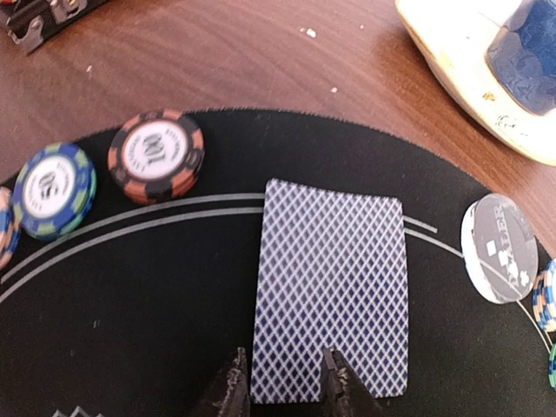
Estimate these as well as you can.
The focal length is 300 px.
Prompt: Please report the distance between the lens and the surface at 266,116. No need to be exact. Write numbers in words.
Response: Five inches.

Prompt: What distance is the surface at 418,363 from the camera at? No need to be exact. Write numbers in words.
Response: Four inches.

Prompt: Q: distance between the surface at 336,89 and the surface at 473,290? No need to be exact. Write numbers in words.
Response: Five inches.

Prompt: Distance from the surface at 24,215 to the surface at 418,363? No need to be exact. Write numbers in words.
Response: Seven inches.

Prompt: Could you figure out which of the surface at 473,290 and the surface at 24,215 is farther away?
Response: The surface at 473,290.

Prompt: Distance of the surface at 479,110 from the lens? No need to be exact. Write numbers in words.
Response: Six inches.

